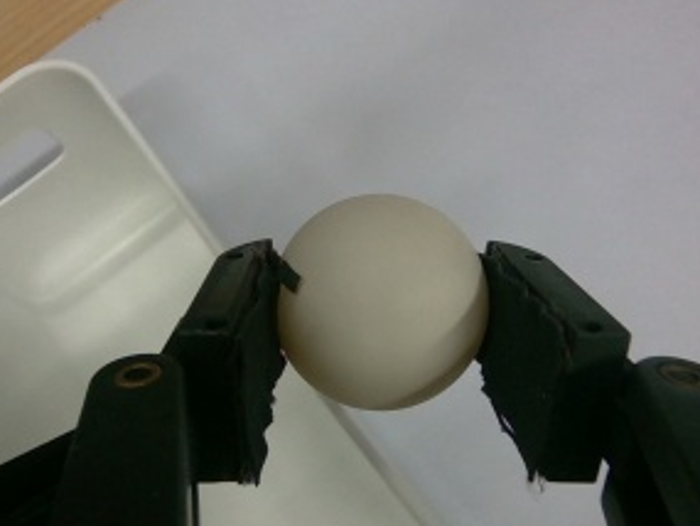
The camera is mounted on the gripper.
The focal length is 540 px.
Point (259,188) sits 25.9cm from the camera.
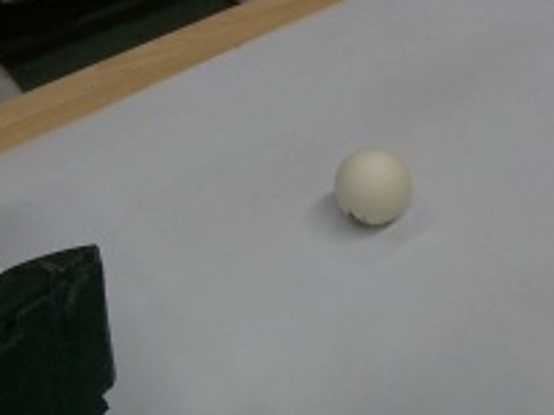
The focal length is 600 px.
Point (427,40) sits 45.2cm from the camera.
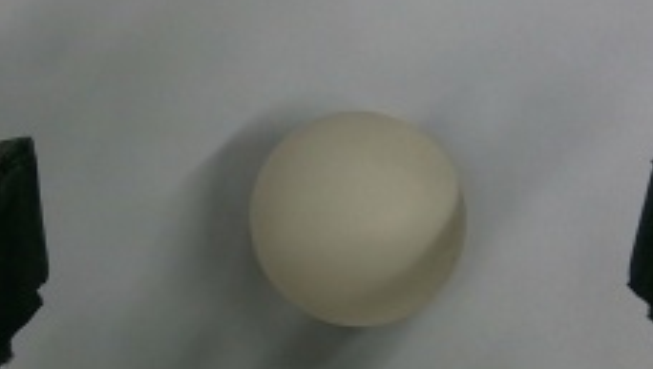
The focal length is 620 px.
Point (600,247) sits 14.6cm from the camera.
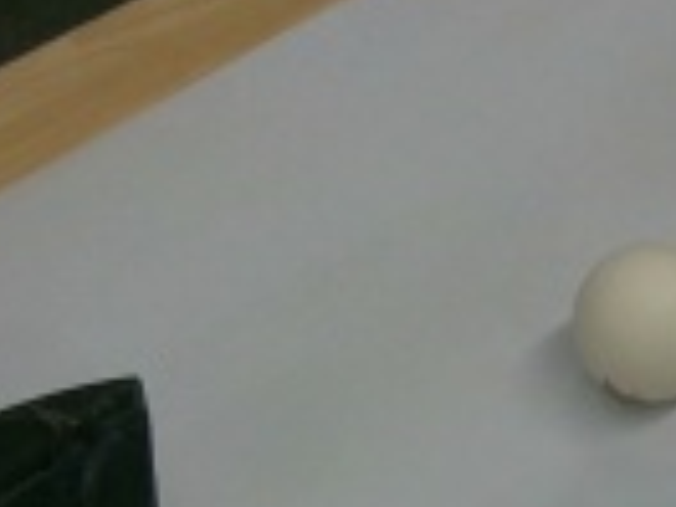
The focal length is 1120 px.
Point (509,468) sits 27.6cm from the camera.
